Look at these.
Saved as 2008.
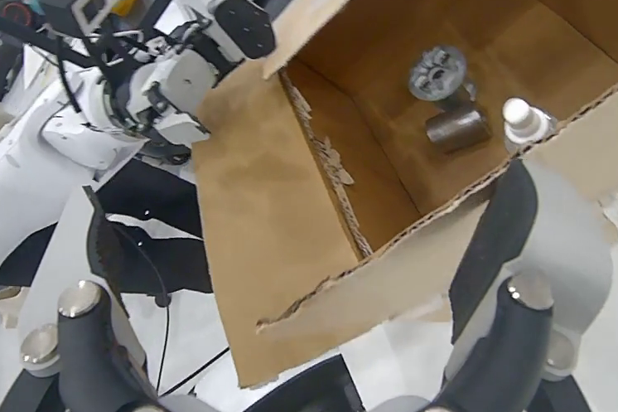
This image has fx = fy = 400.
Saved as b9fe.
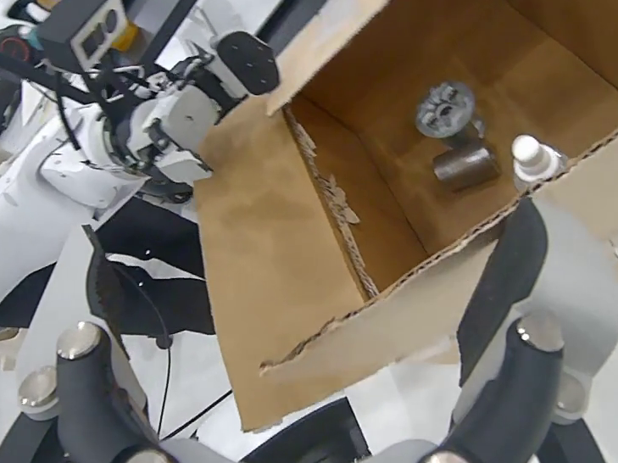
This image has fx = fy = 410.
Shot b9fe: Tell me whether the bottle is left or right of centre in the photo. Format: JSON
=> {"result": "right"}
